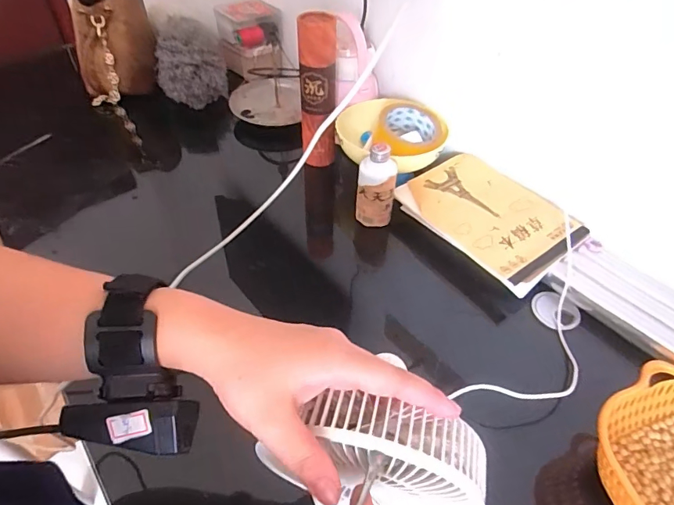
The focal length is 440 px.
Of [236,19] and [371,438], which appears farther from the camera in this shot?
[236,19]

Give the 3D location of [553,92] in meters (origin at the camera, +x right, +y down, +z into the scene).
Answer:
(0.375, -0.276, 0.764)

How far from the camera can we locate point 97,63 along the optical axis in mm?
870

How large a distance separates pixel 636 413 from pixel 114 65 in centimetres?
99.1

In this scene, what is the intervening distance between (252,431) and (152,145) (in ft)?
3.049

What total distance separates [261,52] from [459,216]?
633mm

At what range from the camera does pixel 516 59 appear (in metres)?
0.757

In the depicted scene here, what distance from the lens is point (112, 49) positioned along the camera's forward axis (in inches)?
34.49

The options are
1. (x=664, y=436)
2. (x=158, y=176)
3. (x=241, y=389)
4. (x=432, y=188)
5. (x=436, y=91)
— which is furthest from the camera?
(x=158, y=176)

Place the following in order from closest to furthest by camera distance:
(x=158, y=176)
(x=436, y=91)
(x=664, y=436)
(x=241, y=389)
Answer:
(x=241, y=389) → (x=664, y=436) → (x=436, y=91) → (x=158, y=176)

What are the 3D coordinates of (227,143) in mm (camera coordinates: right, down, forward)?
(-247, -247, 1003)

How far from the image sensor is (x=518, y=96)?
0.794 metres

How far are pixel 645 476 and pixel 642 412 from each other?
0.055m

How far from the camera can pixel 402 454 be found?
9.26 inches

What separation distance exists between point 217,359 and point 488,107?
76.5 centimetres

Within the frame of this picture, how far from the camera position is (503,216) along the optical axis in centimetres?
60.4

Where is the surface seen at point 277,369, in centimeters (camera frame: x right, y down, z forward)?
(-3.1, 6.1, 23.2)

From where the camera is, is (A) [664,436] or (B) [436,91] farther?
(B) [436,91]

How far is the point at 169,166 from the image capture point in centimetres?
105.1

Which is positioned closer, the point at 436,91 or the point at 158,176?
the point at 436,91

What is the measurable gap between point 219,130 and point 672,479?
937mm

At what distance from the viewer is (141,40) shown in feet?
2.923

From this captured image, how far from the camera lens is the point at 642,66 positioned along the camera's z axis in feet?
2.254
